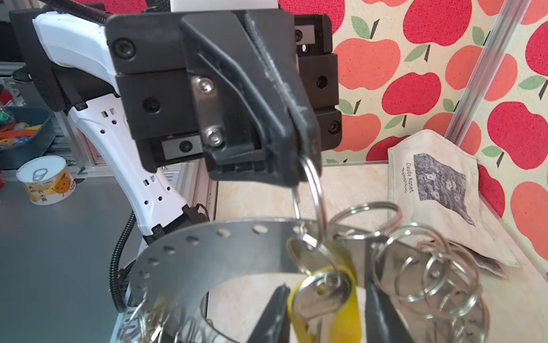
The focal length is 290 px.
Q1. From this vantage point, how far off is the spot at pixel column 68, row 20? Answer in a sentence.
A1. The range from the camera to the spot at pixel column 68, row 20 is 34.0 cm.

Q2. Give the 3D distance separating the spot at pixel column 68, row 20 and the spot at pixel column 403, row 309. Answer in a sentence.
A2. The spot at pixel column 403, row 309 lies at a distance from the spot at pixel column 68, row 20 of about 40.9 cm.

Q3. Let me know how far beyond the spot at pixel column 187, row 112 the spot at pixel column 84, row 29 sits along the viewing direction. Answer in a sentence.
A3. The spot at pixel column 84, row 29 sits deeper in the scene than the spot at pixel column 187, row 112, by 17.7 cm.

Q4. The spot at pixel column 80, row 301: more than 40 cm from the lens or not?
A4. yes

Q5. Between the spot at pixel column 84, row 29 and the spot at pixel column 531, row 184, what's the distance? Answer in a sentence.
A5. The 3D distance between the spot at pixel column 84, row 29 and the spot at pixel column 531, row 184 comes to 88.1 cm.

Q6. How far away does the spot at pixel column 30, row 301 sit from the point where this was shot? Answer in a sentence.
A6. The spot at pixel column 30, row 301 is at a depth of 56.9 cm.

